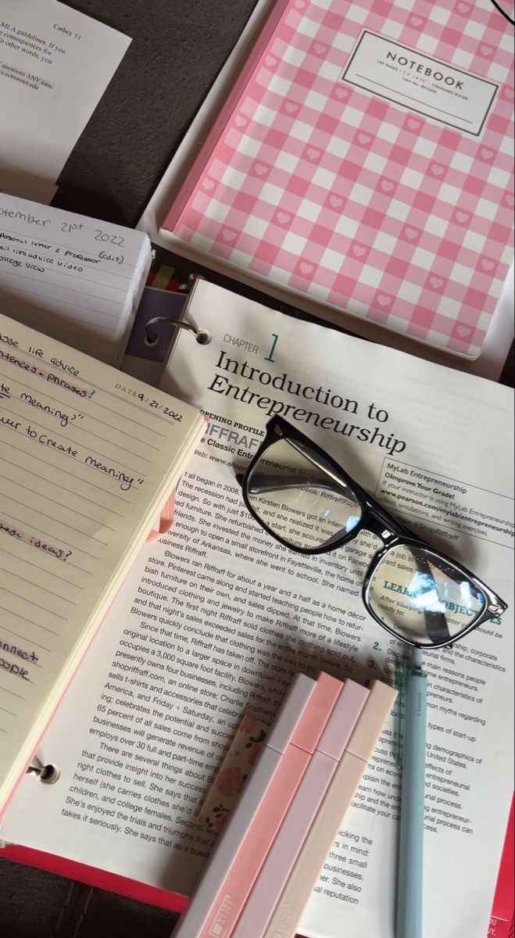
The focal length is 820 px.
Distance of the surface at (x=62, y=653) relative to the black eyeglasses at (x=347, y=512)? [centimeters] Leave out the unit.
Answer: 14.1
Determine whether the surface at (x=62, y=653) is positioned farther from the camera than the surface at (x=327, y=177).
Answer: No
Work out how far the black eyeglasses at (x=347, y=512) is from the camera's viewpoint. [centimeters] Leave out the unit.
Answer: 38.1
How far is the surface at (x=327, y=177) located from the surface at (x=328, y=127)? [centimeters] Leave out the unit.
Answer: 2.7
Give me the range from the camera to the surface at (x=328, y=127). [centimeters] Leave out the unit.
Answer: 41.9
